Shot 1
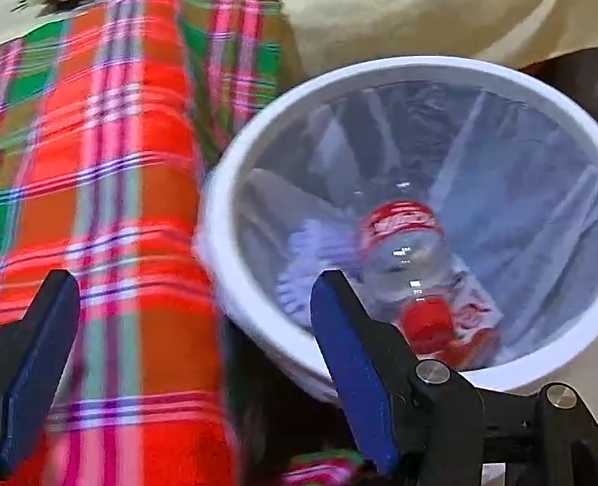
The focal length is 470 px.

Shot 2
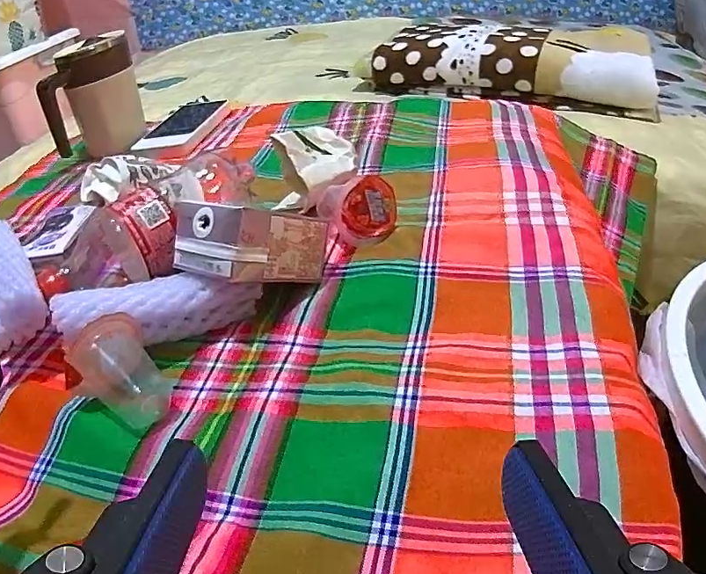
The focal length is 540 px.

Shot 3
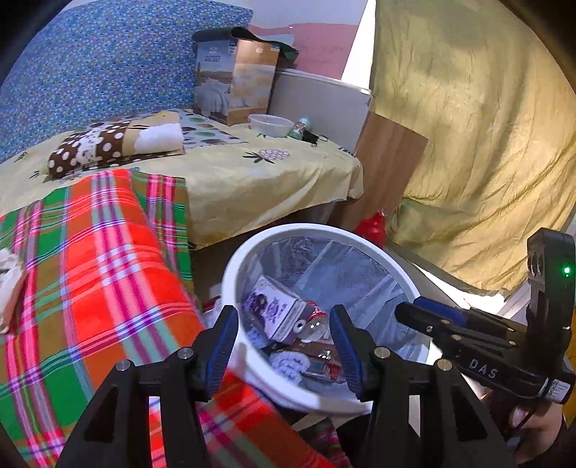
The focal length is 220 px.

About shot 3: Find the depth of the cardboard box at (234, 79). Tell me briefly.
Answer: Somewhere near 80.3 cm.
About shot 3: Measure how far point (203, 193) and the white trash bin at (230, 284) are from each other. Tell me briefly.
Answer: It comes to 37.3 cm.
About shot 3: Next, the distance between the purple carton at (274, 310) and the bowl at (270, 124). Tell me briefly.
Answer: ~93.7 cm
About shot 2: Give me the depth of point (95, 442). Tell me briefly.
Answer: That's 21.9 cm.
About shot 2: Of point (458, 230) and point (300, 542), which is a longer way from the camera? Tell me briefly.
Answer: Point (458, 230) sits farther back.
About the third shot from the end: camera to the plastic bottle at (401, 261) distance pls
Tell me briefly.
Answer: About 27.9 cm.
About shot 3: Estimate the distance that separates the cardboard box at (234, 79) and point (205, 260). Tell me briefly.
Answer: Around 86.8 cm.
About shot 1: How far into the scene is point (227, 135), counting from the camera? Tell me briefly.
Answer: 44.5 cm.
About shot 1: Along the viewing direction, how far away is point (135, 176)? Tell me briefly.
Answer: 26.9 cm, roughly.
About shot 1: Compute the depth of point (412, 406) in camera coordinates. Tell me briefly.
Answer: Roughly 8.1 cm from the viewpoint.
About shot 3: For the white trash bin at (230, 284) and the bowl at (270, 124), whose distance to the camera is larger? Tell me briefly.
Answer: That would be the bowl.
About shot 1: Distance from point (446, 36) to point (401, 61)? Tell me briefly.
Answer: They're about 37.7 cm apart.
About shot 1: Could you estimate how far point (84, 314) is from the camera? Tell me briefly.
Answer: Estimated at 20.9 cm.
